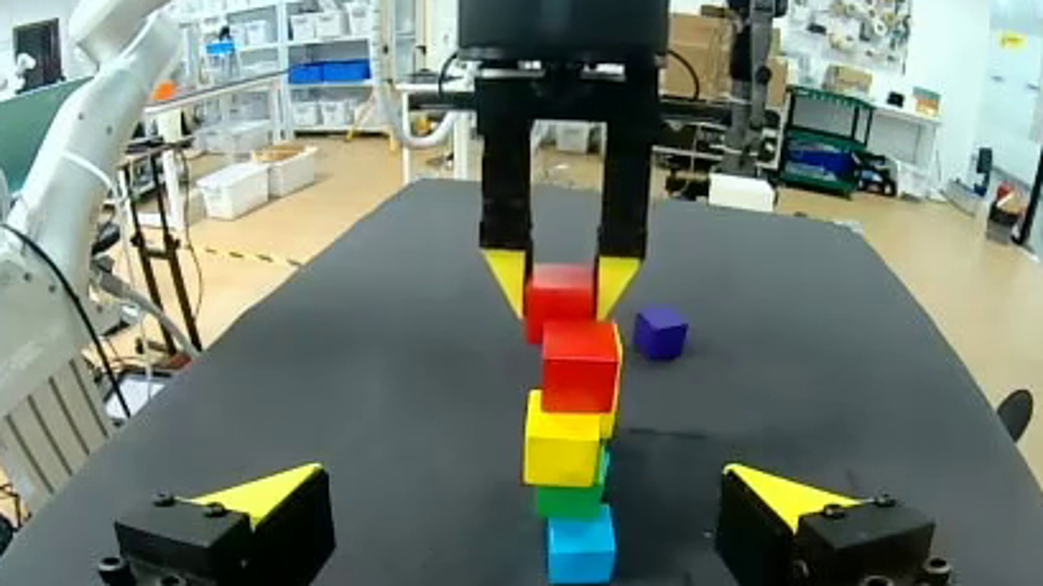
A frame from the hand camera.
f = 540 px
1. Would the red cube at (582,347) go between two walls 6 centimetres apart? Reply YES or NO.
YES
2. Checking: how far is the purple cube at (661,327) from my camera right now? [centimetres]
40.2
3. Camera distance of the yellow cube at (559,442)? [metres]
0.211
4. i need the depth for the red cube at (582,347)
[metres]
0.217
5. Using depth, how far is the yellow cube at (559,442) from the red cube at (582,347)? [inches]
1.6
